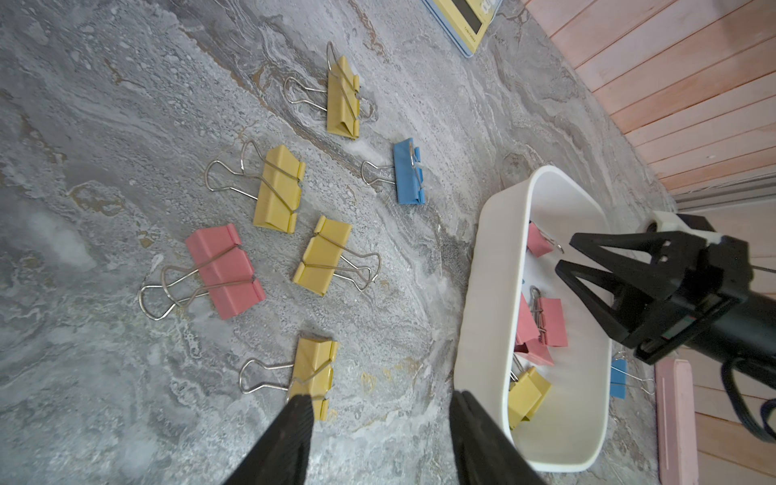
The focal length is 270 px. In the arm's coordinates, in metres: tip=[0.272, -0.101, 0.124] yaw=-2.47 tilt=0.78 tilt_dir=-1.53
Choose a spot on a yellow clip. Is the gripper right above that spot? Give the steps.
Yellow clip: at (316, 352)
Going straight down, the gripper lands at: (307, 350)
Gap right in the image ≈ 0.005 m
Gap up in the image ≈ -0.002 m
Image right, in the arm's axes = (cos(yaw), sin(yaw)) = (cos(-2.47), sin(-2.47)) = (-0.783, -0.622)
Image up, in the arm's axes = (-sin(yaw), cos(yaw)) = (0.622, -0.783)
Move = gap right × image right + gap up × image up = 0.005 × (-0.783, -0.622) + (-0.002) × (0.622, -0.783) = (-0.005, -0.002) m
New position = tip + move = (0.272, -0.101) + (-0.005, -0.002) = (0.267, -0.103) m
Length of the move = √((-0.005)² + (-0.002)²) = 0.005 m
Lined up (within 0.02 m)? 0.005 < 0.02, so yes
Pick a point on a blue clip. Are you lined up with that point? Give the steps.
Blue clip: at (410, 194)
Going straight down, the gripper lands at: (307, 350)
Gap right in the image ≈ 0.084 m
Gap up in the image ≈ 0.110 m
Image right, in the arm's axes = (cos(yaw), sin(yaw)) = (cos(-2.47), sin(-2.47)) = (-0.783, -0.622)
Image up, in the arm's axes = (-sin(yaw), cos(yaw)) = (0.622, -0.783)
Move = gap right × image right + gap up × image up = 0.084 × (-0.783, -0.622) + 0.110 × (0.622, -0.783) = (0.003, -0.138) m
New position = tip + move = (0.272, -0.101) + (0.003, -0.138) = (0.275, -0.239) m
Length of the move = √(0.003² + (-0.138)²) = 0.138 m
Lined up (within 0.02 m)? 0.138 ≥ 0.02, so no
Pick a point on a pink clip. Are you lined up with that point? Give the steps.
Pink clip: at (211, 241)
Going straight down, the gripper lands at: (307, 350)
Gap right in the image ≈ -0.058 m
Gap up in the image ≈ 0.062 m
Image right, in the arm's axes = (cos(yaw), sin(yaw)) = (cos(-2.47), sin(-2.47)) = (-0.783, -0.622)
Image up, in the arm's axes = (-sin(yaw), cos(yaw)) = (0.622, -0.783)
Move = gap right × image right + gap up × image up = -0.058 × (-0.783, -0.622) + 0.062 × (0.622, -0.783) = (0.084, -0.012) m
New position = tip + move = (0.272, -0.101) + (0.084, -0.012) = (0.356, -0.113) m
Length of the move = √(0.084² + (-0.012)²) = 0.085 m
Lined up (within 0.02 m)? 0.085 ≥ 0.02, so no
